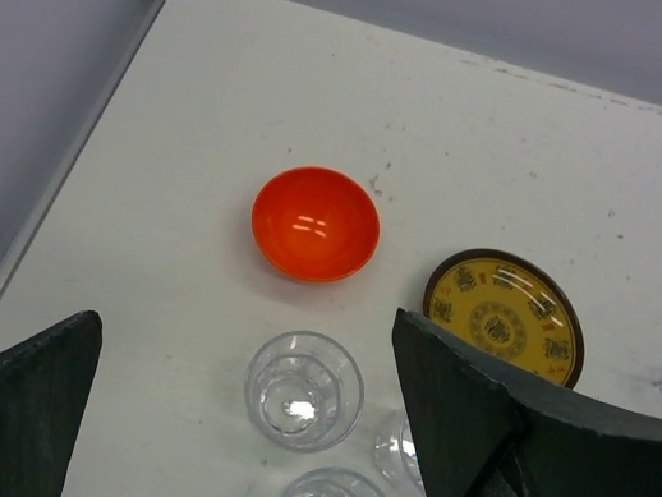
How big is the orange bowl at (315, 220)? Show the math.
Actual span ≈ 11.3 cm
Edges: (252, 223), (378, 223)
Span in pixels = 378 − 252 = 126 px
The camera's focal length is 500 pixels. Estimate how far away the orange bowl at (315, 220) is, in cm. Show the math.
Depth = focal length × actual span ÷ span in pixels = 500 × 11.3 ÷ 126 = 44.8 cm
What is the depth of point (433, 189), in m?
0.525
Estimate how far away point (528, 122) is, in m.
0.574
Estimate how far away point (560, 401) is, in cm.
8.2
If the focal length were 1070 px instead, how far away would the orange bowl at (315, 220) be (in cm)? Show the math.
Depth = focal length × actual span ÷ span in pixels = 1070 × 11.3 ÷ 126 = 96.0 cm
